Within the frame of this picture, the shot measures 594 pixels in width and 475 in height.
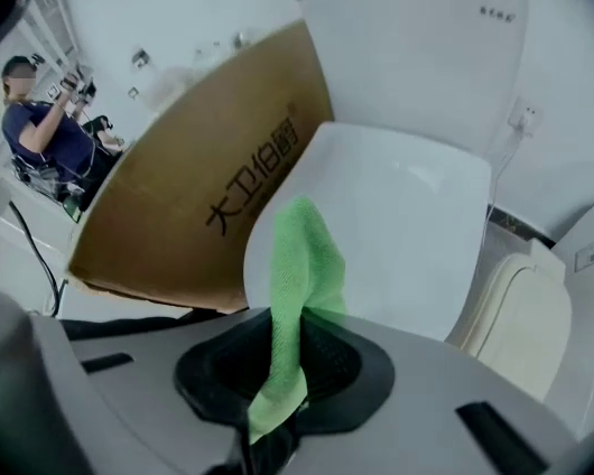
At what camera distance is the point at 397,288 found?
0.686 ft

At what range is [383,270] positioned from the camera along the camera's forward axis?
0.731 ft

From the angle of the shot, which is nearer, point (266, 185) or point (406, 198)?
point (406, 198)

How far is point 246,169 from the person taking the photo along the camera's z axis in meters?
0.36

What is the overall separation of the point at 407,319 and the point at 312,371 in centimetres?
17.1

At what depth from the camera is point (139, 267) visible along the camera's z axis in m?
0.25

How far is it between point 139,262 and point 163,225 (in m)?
0.09

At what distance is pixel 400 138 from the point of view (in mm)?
257

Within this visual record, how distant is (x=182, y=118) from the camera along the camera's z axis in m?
0.21

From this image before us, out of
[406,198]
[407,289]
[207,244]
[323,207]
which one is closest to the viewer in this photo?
[407,289]

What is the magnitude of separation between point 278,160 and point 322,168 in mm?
163

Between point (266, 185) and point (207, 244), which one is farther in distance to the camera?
point (266, 185)

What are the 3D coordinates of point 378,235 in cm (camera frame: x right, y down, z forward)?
(12.1, -0.2, 24.0)

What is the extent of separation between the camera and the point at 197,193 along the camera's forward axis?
29.9 cm

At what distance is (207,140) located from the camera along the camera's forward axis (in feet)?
0.88

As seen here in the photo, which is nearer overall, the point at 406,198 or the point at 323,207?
the point at 406,198

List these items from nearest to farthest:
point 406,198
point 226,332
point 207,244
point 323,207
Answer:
point 226,332 < point 406,198 < point 323,207 < point 207,244

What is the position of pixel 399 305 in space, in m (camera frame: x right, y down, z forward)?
(0.137, 0.092, 0.201)

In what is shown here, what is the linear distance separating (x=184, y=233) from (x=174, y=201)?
0.07m

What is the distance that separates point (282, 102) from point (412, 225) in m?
0.40

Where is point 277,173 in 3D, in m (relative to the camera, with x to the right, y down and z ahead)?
(-0.053, -0.176, 0.439)

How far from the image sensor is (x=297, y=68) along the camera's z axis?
319 millimetres

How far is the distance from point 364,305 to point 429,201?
0.598ft
